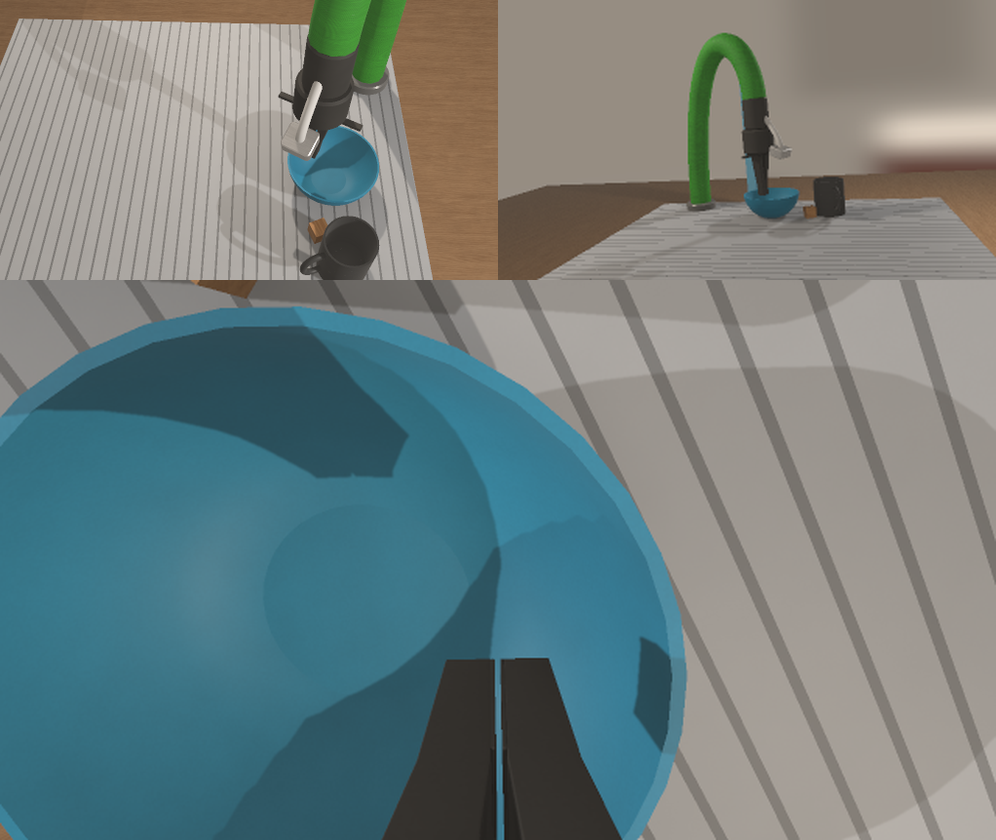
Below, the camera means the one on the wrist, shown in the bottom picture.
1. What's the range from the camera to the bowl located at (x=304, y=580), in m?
0.175 metres
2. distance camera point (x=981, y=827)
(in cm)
20.6 centimetres
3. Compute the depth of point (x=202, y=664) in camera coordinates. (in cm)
17.3 centimetres
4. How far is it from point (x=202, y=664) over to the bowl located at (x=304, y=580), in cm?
3.8 centimetres
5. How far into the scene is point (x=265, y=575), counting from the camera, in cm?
17.4 centimetres
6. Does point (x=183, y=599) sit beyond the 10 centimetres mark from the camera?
yep
